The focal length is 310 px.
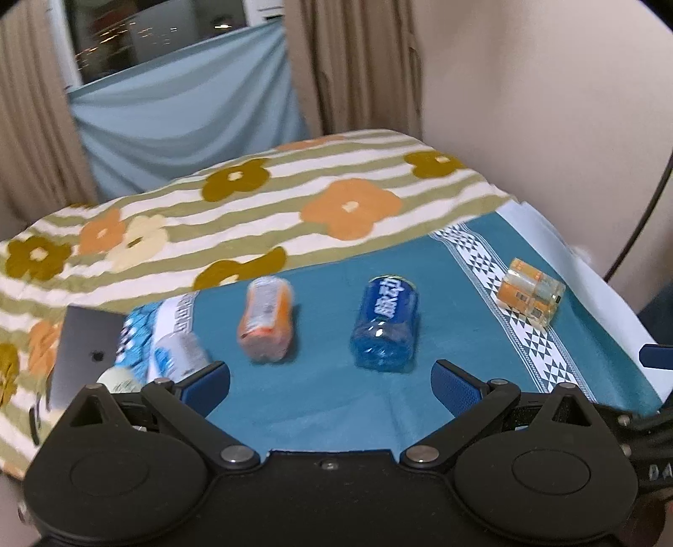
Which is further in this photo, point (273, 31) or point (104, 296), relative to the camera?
point (273, 31)

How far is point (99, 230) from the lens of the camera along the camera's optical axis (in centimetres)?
99.1

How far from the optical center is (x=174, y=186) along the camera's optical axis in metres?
1.088

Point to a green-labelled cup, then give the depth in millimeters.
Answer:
(120,381), 290 millimeters

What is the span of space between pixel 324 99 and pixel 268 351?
138.1 centimetres

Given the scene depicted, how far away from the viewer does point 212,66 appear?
3.604 feet

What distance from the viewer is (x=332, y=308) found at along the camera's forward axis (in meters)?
0.404

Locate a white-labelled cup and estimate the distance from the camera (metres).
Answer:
(179, 356), 0.304 metres

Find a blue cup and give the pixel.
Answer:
(385, 324)

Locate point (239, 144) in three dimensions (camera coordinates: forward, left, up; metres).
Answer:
(1.424, 0.455, 0.747)

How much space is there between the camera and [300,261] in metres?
0.745

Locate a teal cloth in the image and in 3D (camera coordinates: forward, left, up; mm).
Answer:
(328, 400), at (320, 1, -115)

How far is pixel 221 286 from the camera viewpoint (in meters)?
0.461

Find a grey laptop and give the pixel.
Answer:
(80,345)

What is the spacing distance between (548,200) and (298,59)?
1.150m

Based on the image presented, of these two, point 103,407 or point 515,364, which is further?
point 515,364

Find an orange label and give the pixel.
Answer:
[525, 298]

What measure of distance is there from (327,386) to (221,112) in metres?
1.451

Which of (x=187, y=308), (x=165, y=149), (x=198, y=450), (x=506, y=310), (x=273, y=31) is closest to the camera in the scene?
(x=198, y=450)

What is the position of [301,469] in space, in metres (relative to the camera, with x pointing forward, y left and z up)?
(0.057, 0.006, -0.036)

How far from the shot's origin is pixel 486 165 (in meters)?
1.030

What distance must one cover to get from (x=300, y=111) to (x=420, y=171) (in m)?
0.752

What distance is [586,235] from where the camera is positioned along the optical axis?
0.684m
